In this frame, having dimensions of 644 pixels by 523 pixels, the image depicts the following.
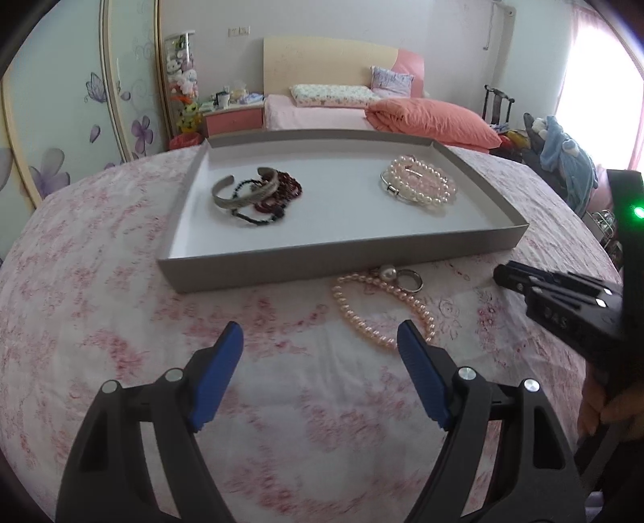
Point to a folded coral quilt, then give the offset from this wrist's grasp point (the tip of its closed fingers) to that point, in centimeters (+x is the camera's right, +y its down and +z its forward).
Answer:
(435,119), offset (56.8, -74.6, 85.3)

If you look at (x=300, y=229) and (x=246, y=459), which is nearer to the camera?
(x=246, y=459)

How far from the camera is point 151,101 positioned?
1248 millimetres

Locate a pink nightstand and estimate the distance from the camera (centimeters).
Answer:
(233, 117), 153.6 centimeters

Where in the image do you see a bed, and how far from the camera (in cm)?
(322, 117), 132.0 cm

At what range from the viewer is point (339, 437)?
0.103 metres

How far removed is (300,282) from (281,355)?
0.053m

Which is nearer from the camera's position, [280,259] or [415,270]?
[280,259]

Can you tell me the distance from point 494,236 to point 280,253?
0.598ft

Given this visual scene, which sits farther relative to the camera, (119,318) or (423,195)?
(423,195)

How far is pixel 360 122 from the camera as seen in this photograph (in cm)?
131.4

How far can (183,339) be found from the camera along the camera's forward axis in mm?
131

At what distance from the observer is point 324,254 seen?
150 mm

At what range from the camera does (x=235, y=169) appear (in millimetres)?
264

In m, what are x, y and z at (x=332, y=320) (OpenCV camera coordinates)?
(0.007, 0.036, 0.149)

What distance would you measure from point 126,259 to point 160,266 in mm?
82

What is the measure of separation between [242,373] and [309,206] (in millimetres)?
153

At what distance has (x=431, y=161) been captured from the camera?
1.040ft

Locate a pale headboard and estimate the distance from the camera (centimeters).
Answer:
(330, 60), 155.5 centimeters

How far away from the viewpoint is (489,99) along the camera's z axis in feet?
5.476

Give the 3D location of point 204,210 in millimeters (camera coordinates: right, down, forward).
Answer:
(-110, -49, 211)
